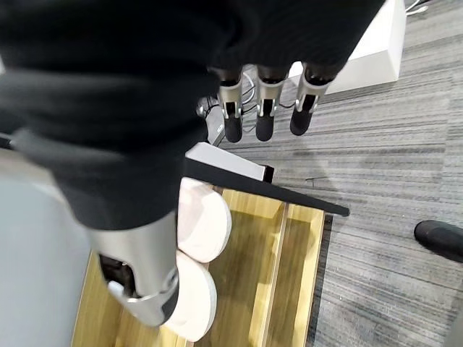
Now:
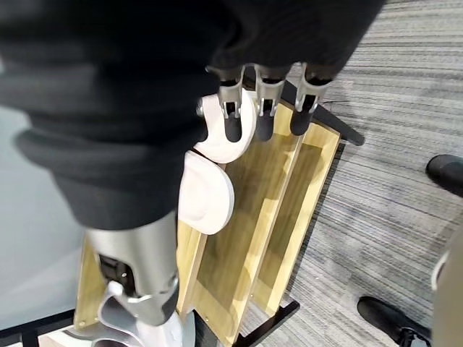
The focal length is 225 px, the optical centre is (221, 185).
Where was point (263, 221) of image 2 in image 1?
[259, 310]
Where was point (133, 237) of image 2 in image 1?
on the gripper
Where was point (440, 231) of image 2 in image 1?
[447, 301]
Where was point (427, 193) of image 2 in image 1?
[422, 260]
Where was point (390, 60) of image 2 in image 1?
[354, 141]
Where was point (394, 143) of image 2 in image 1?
[378, 212]
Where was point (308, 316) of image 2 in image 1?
out of view
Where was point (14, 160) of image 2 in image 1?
[10, 265]
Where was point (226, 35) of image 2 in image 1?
on the gripper
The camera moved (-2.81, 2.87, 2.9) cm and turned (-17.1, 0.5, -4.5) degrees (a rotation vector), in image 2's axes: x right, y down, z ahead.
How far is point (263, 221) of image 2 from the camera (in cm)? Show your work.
Same point in image 1: (259, 310)
Lens distortion: small
With the camera's turn undone = (259, 310) rotated by (17.1, -0.5, 4.5) degrees = (247, 235)
Disparity in x = 247 − 263 = -16 px
Pixels from centre = 247 − 221 = 26 px
Depth = (focal length × move right − pixels from centre × move ahead) / disparity = (225 × (-2.81) − 26 × 2.9) / (-16) = (-632.25 − 75.4) / (-16) = -707.65 / (-16) = 44.2 cm
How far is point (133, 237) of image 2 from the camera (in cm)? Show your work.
Same point in image 1: it moves with the camera, so can't triangulate
Depth by eye ≈ 5.8 cm
